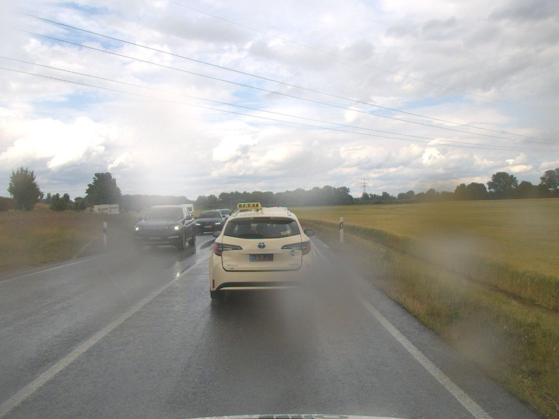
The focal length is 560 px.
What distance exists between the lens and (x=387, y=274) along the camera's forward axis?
38.7ft

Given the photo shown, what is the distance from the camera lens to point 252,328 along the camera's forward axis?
836 cm

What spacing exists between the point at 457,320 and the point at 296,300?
8.78 ft

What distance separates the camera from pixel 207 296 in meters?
9.46

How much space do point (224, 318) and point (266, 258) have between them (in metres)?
1.09

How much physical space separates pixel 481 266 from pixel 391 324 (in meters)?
10.5

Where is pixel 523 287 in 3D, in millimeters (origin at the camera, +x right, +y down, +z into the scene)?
(5919, 1815, 13781)

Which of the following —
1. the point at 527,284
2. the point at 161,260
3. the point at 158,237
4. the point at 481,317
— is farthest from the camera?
the point at 158,237

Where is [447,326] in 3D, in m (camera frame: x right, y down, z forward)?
(2.10, 1.39, 7.06)

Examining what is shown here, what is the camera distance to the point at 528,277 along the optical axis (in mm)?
13462

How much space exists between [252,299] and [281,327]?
0.91 metres

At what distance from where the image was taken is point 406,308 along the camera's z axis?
8.65 meters

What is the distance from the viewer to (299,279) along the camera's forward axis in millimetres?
8382

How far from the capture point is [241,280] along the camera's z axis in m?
8.30

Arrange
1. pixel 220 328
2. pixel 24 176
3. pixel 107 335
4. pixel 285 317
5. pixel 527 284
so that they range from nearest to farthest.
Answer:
pixel 107 335 → pixel 285 317 → pixel 220 328 → pixel 527 284 → pixel 24 176

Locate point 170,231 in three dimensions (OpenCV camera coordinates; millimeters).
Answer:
(-4119, 797, 21218)

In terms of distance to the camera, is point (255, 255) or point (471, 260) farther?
point (471, 260)

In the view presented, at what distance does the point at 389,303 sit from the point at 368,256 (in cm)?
812

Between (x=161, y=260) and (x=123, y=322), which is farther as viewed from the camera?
(x=161, y=260)

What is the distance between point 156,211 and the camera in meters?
21.2

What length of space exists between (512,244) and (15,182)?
5708cm

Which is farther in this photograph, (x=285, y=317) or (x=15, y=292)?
(x=15, y=292)

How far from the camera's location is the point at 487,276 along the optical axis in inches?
631
